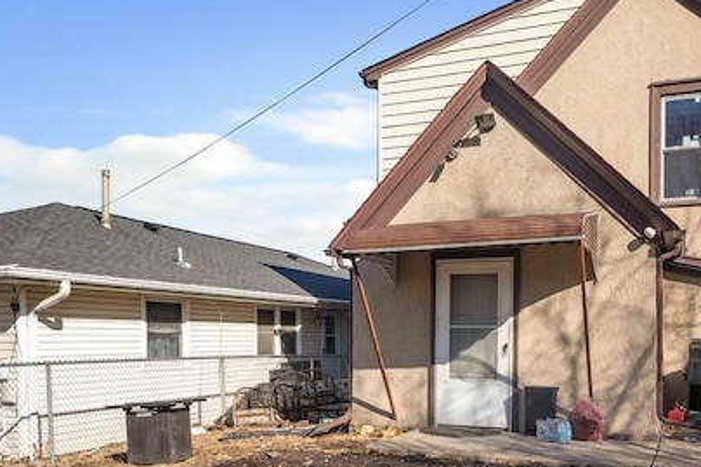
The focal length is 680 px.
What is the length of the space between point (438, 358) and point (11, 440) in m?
6.29

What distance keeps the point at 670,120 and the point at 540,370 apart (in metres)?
4.82

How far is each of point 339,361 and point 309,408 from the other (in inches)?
134

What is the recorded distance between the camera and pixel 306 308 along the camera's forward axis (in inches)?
661

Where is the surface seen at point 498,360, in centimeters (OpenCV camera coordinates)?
(205, 175, 919)

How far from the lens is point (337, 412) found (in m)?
13.4

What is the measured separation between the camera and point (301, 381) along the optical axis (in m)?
14.4

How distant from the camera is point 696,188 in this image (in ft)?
34.0

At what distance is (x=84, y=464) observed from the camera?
8.72m

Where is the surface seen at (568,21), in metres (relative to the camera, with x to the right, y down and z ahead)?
(3.64, -3.54, 11.16)

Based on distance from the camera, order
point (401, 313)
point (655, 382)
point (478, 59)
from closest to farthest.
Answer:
point (655, 382) → point (401, 313) → point (478, 59)

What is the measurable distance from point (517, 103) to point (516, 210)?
1453mm

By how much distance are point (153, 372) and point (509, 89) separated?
304 inches

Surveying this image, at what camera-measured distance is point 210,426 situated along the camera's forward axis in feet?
41.8

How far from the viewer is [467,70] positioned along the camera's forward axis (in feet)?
41.8

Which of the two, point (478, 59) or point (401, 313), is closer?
point (401, 313)

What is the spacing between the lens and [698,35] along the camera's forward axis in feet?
34.2

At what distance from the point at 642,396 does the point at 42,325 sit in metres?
8.72

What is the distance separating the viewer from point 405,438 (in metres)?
8.99

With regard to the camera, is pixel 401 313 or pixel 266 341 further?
pixel 266 341

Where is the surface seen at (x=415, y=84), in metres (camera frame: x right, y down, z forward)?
(1.28, -2.89, 13.24)

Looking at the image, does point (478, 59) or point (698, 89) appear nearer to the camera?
point (698, 89)

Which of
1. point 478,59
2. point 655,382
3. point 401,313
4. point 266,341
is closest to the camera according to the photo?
point 655,382
